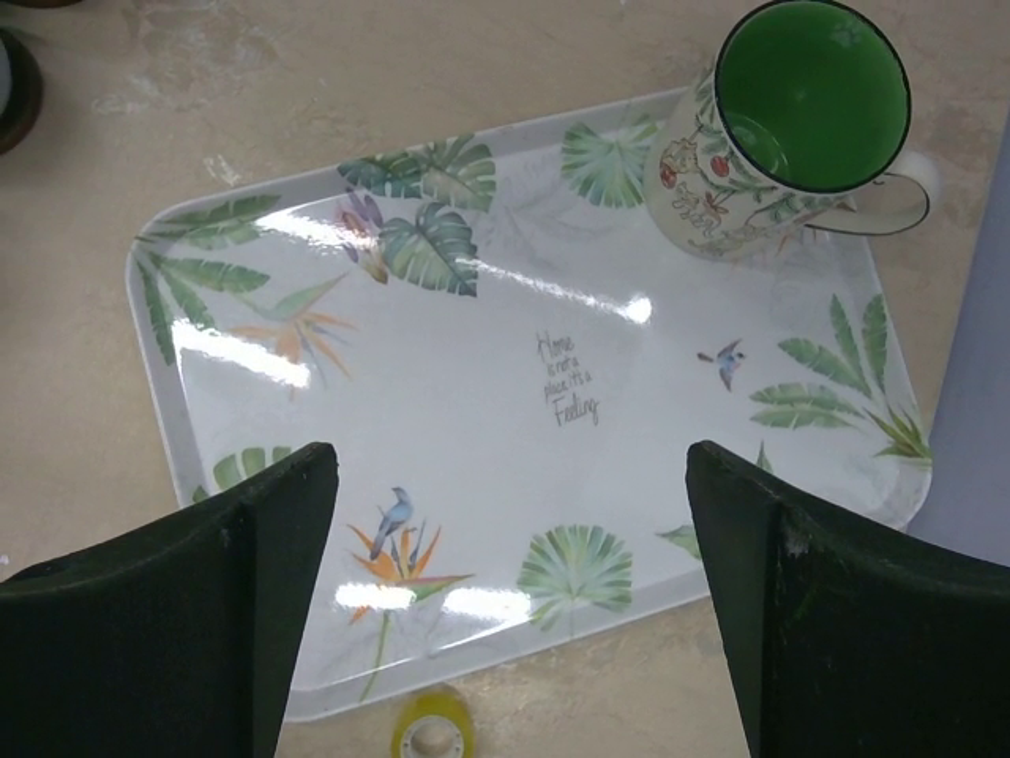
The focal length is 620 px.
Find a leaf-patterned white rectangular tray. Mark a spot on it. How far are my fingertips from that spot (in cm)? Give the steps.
Where the fingertips would meet: pixel (510, 453), depth ≈ 15.0 cm
Leaf-patterned white rectangular tray: pixel (467, 308), depth ≈ 38.1 cm
Ahead = object depth - fingertip depth = 38.1 - 15.0 = 23.1 cm
Right of the fingertips ≈ -2.8 cm
Down from the fingertips ≈ -6.4 cm
Total distance = √(ahead² + right² + down²) = √(23.1² + (-2.8)² + (-6.4)²) = 24.1 cm
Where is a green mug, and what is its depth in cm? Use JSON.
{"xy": [797, 119], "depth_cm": 36.5}
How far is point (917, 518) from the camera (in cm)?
40.8
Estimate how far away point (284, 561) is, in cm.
11.7
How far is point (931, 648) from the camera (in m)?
0.06
